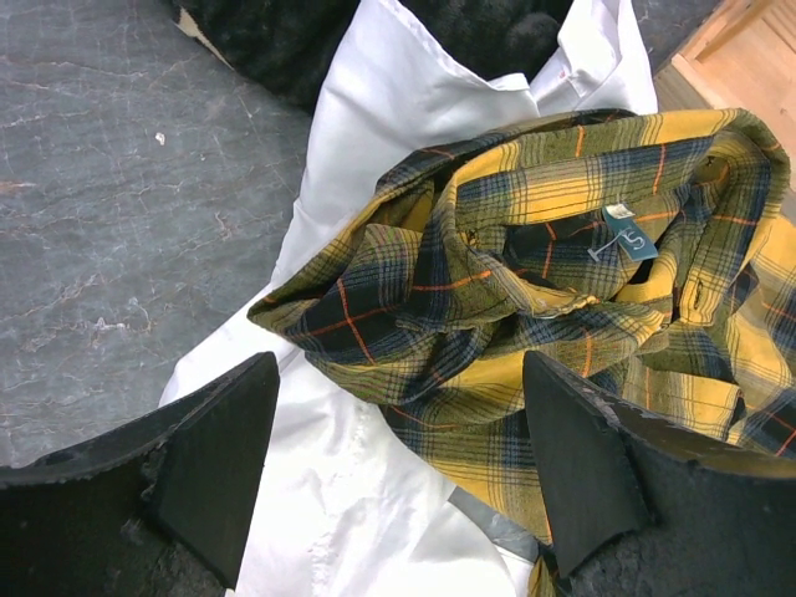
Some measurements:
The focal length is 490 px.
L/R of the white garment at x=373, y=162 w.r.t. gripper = left
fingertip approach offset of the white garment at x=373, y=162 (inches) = 8.4
